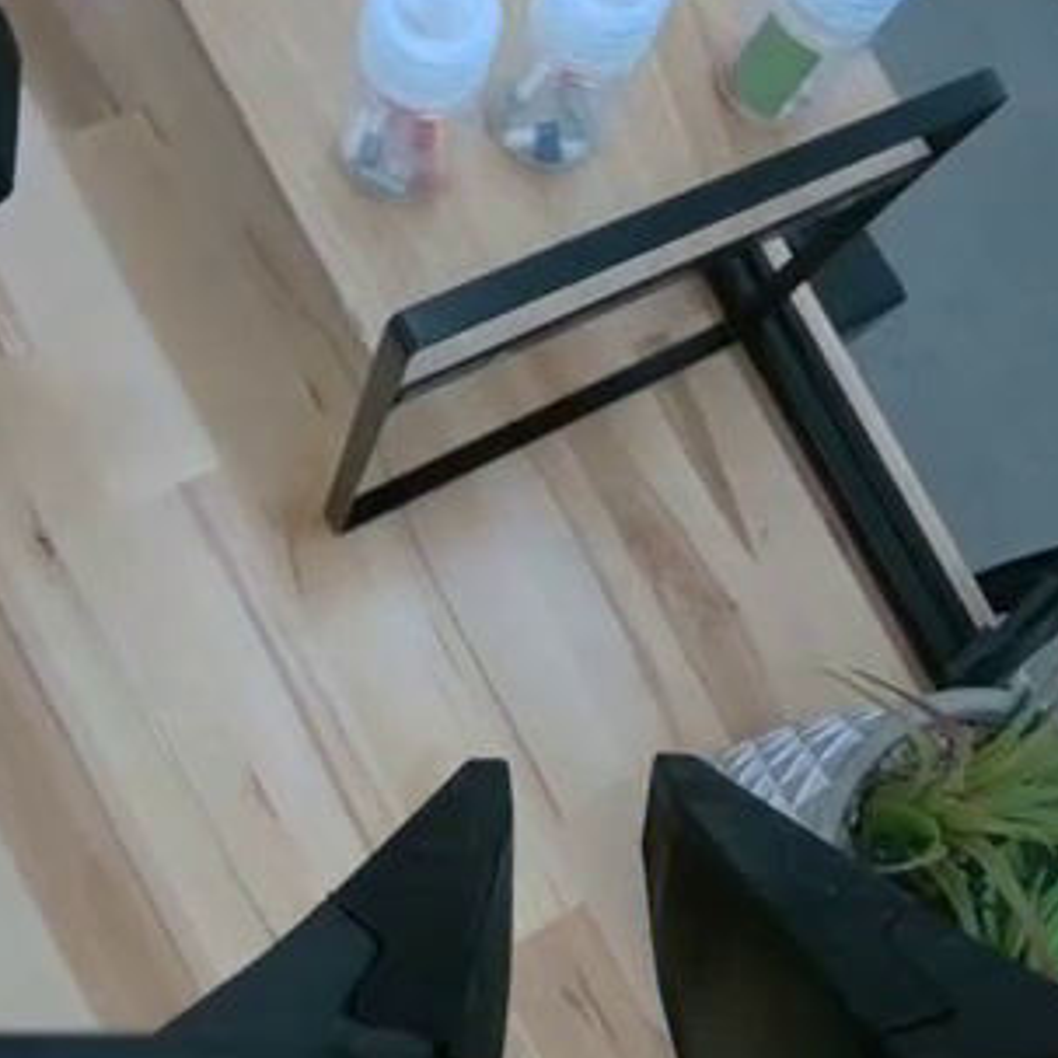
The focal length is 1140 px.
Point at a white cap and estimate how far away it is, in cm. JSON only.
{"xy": [434, 78], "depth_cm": 27.3}
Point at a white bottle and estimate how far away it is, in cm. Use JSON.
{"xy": [759, 85], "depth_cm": 33.4}
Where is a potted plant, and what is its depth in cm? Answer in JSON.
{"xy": [968, 787], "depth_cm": 31.5}
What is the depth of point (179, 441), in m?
0.441
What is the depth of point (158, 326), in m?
0.447
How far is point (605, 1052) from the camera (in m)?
0.434
